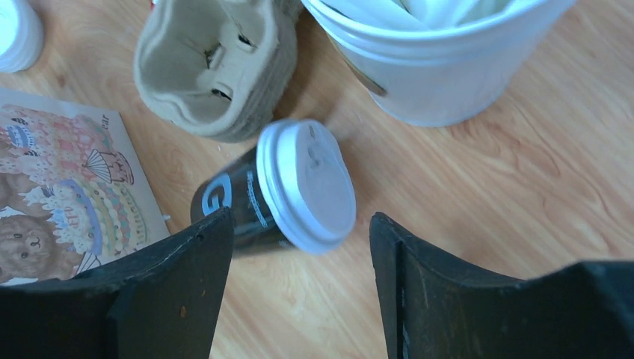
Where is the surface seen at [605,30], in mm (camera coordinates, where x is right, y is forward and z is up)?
(180, 197, 91)

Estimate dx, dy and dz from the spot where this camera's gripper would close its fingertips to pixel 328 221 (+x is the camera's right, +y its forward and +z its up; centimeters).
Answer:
(1.4, 3.6, -0.7)

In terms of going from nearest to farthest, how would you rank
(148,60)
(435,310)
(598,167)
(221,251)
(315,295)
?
(435,310) < (221,251) < (598,167) < (148,60) < (315,295)

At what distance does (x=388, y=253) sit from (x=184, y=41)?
21.7cm

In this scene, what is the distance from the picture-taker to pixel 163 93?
225mm

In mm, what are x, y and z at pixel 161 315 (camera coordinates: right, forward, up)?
(-39, 81, -35)

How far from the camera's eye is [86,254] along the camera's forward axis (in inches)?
8.90

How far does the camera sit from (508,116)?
0.214m

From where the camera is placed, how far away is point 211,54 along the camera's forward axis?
0.253 m

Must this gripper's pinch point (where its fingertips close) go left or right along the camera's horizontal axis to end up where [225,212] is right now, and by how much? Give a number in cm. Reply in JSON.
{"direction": "left", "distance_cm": 3.3}

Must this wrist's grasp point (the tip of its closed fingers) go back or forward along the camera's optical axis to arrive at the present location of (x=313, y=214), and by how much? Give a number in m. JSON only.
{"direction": "forward", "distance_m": 0.027}

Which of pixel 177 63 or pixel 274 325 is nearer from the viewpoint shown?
pixel 177 63

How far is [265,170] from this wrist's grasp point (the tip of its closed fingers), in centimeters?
4.3

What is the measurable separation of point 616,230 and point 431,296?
20.2 centimetres

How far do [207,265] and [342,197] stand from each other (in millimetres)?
109

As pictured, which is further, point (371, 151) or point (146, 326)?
point (371, 151)

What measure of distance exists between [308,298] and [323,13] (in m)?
0.219

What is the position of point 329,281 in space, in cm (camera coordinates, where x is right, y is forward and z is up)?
(1.2, 25.6, -8.3)

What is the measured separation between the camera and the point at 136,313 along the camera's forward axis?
2.72 inches

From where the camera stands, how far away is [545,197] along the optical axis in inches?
8.14

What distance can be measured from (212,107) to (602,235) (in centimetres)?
26.7

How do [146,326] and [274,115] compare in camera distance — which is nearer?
[146,326]

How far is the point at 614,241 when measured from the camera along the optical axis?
0.638 ft

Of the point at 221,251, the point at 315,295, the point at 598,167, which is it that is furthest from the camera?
the point at 315,295

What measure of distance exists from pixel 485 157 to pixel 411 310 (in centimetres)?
17.0

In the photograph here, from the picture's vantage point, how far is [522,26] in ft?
0.302

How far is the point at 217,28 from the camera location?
246 millimetres
